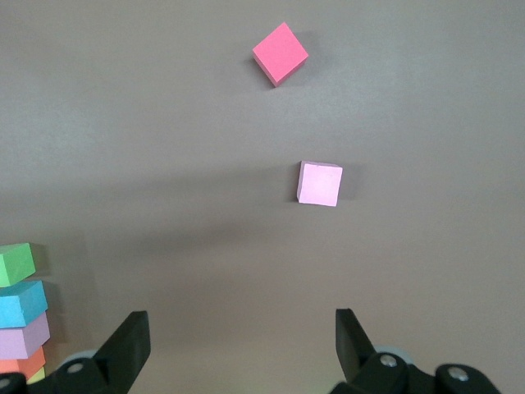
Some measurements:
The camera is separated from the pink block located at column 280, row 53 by 0.458m.
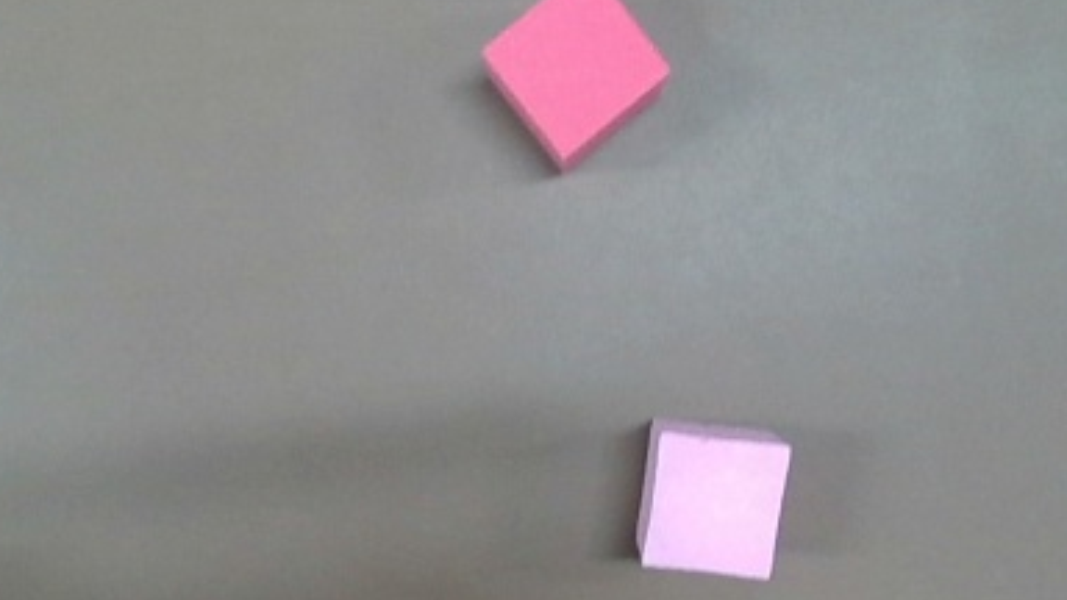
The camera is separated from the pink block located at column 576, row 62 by 0.462m.
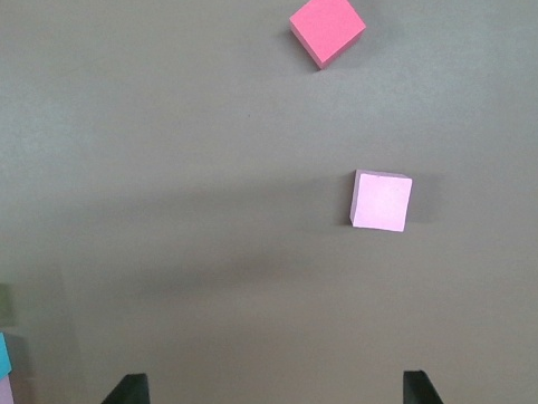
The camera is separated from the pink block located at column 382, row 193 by 0.492m.
